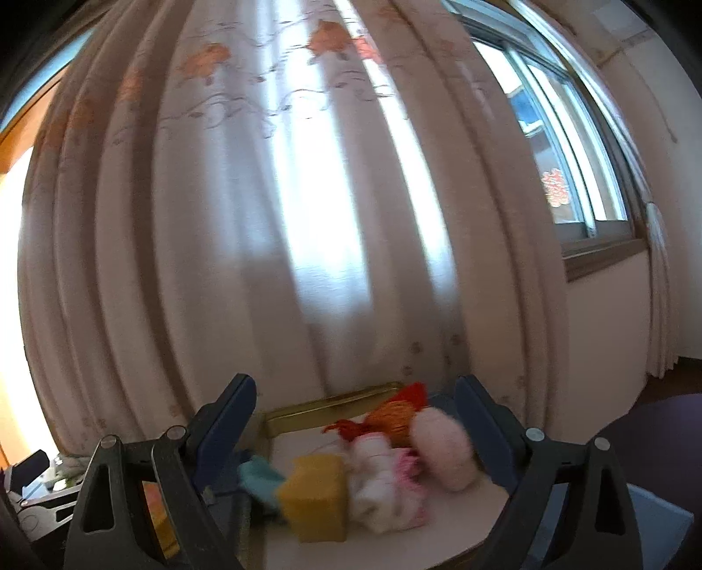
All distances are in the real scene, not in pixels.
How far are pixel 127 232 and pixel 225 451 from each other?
14.19 inches

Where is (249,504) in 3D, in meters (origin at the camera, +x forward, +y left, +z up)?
(0.169, 0.089, -0.172)

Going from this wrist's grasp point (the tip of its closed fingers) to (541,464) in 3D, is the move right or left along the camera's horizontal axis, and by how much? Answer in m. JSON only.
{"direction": "right", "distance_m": 0.050}

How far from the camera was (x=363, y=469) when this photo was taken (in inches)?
8.10

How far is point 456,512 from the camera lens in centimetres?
15.9

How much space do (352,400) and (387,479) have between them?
0.200 meters

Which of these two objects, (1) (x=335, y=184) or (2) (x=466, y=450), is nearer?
(2) (x=466, y=450)

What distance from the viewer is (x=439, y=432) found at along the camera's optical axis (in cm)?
19.8

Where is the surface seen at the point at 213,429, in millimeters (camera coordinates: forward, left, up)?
(70, 44, -40)

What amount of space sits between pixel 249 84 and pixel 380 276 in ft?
1.315

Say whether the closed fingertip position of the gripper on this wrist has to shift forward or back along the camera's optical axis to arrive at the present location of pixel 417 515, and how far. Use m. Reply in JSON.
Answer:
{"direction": "forward", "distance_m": 0.027}

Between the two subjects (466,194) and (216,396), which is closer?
(466,194)

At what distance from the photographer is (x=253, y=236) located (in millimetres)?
319

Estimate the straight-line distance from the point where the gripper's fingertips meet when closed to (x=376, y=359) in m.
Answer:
0.262

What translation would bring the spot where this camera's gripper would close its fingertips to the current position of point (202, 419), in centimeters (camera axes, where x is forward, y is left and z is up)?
(-5.6, 5.1, -0.3)

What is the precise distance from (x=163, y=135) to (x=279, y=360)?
387 millimetres

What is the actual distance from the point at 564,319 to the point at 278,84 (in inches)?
24.81

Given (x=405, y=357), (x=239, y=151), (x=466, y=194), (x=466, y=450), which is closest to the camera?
(x=466, y=450)

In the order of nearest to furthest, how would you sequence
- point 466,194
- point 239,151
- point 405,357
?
point 466,194
point 239,151
point 405,357

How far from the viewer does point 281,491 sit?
0.155 m

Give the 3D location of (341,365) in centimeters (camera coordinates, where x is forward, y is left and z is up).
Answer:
(37.4, 1.8, -8.9)

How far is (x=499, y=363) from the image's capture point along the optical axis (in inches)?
11.54

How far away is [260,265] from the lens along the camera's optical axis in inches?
12.80

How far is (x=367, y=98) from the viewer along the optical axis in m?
0.323

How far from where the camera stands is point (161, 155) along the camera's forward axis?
27.8 cm

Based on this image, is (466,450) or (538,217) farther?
(538,217)

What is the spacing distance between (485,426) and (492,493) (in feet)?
0.545
